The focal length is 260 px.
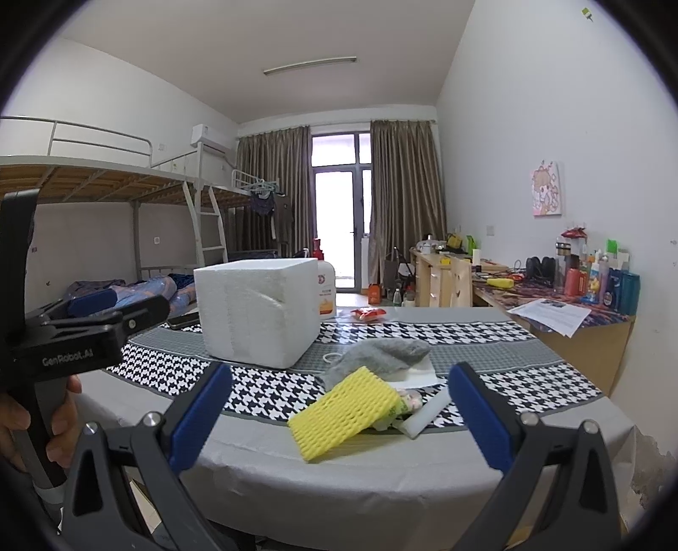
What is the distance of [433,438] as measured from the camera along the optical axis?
0.23m

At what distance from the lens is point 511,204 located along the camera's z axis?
151.2 centimetres

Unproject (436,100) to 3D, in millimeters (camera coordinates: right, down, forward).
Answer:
(1505, -2932, 3057)

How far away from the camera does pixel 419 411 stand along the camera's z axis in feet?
0.89

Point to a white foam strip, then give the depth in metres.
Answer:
(425, 413), 0.268 metres

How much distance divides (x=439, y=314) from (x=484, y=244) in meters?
1.89

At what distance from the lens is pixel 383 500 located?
0.554 feet

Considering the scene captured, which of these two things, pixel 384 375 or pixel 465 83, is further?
pixel 465 83

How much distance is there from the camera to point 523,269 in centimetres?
121.9

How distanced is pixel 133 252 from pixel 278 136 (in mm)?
2895

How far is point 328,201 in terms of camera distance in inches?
155.92

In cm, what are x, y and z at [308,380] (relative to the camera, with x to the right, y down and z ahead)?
(-4.7, 13.5, 36.6)

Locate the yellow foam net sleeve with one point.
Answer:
(342,413)

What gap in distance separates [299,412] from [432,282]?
1.92 metres

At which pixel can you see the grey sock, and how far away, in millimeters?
[376, 354], 340 millimeters

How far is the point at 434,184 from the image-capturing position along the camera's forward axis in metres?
3.45

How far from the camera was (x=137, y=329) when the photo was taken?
120mm

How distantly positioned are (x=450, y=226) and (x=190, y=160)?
12.232 ft

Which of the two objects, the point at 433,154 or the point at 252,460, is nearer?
the point at 252,460

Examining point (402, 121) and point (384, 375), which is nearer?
point (384, 375)
